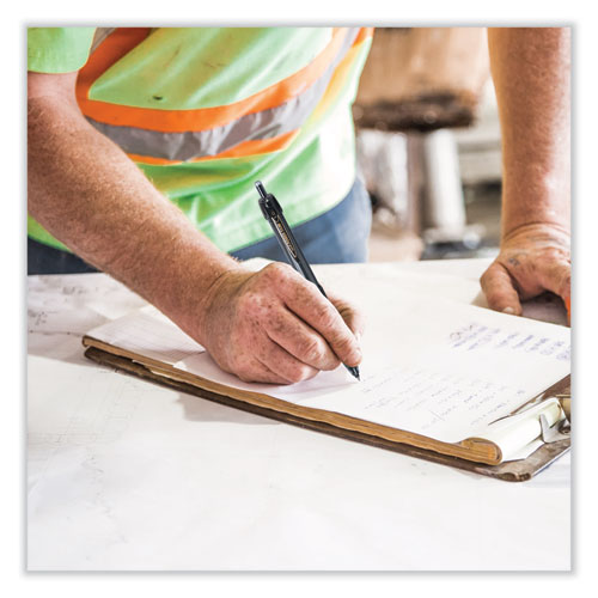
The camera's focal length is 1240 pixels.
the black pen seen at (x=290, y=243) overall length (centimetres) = 15.1
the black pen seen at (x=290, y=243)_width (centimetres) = 1.1
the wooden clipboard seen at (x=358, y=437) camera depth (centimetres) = 75.3
